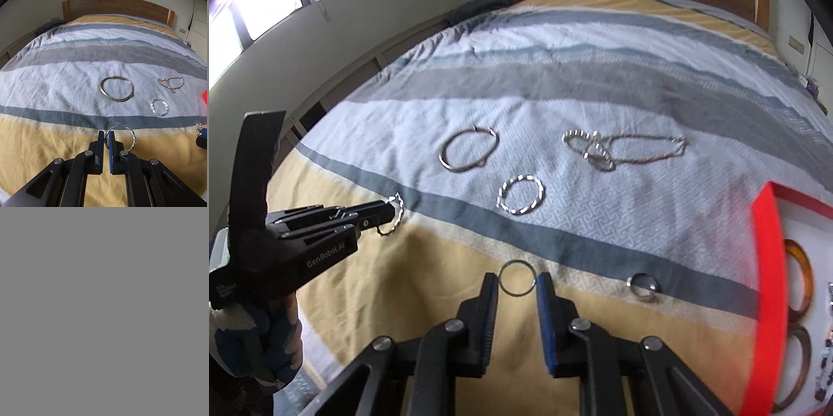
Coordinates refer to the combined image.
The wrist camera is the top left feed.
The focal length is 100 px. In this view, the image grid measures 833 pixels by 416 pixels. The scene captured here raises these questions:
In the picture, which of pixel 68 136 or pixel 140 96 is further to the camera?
pixel 140 96

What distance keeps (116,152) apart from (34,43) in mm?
801

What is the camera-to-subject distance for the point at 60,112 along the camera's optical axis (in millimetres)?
167

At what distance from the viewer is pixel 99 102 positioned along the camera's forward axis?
0.18 metres

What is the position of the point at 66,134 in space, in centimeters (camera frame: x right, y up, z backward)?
(-5.9, -4.8, -14.4)

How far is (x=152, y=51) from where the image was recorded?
34.0 centimetres

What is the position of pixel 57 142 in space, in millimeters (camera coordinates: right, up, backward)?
(-74, -61, -134)

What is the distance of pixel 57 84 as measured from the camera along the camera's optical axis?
0.21 m

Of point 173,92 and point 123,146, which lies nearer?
point 123,146

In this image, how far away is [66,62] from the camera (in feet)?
0.91

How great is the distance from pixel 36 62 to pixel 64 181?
404 millimetres

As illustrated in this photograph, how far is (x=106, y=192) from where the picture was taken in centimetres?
9.3

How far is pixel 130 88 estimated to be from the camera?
20.4 centimetres

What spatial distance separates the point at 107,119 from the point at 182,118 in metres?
0.16

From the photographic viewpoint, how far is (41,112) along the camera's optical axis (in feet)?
0.54

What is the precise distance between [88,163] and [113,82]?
0.587 feet

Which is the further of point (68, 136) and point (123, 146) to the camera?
point (68, 136)
